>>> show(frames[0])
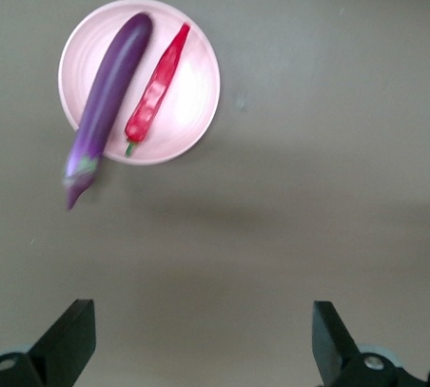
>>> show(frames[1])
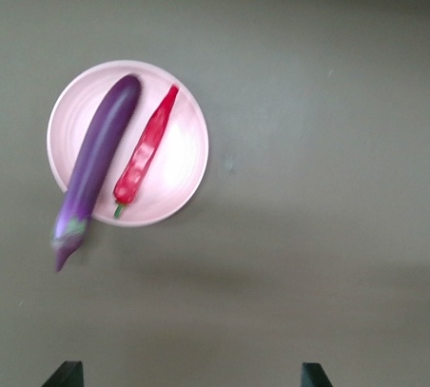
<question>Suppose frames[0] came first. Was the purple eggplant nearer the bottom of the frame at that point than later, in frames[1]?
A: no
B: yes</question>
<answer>A</answer>
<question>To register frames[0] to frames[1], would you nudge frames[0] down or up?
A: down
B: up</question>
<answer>A</answer>
